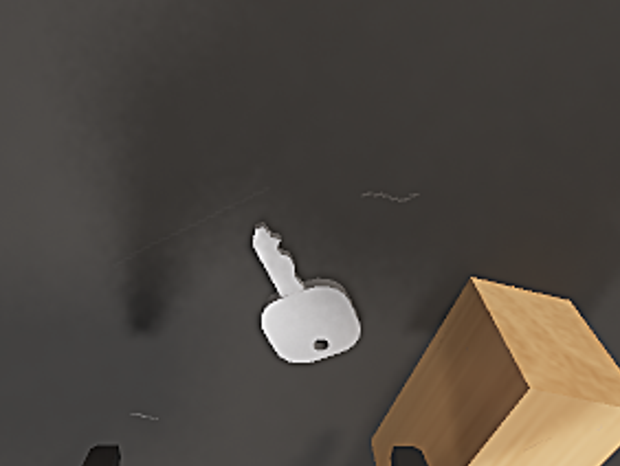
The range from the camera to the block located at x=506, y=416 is 11.6 cm.
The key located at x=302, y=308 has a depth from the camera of 13.9 cm.
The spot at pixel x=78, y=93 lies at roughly 11.1 cm from the camera.
